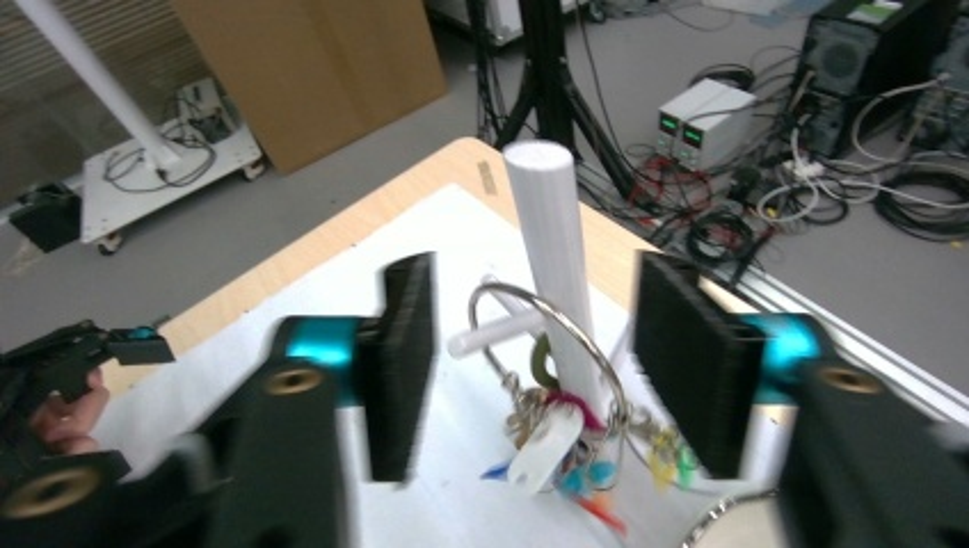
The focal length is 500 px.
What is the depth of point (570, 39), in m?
2.09
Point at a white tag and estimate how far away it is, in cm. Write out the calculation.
Pixel: (554, 439)
Edge pixels: (531, 436), (561, 457)
Size in the image = sqrt((561 - 531)**2 + (457 - 436)**2) = 37 px
Real size ~ 1.7 cm
Distance = focal length * real size / size in the image = 500 * 1.7 / 37 = 23.0 cm
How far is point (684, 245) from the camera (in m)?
1.24
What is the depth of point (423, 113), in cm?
194.1
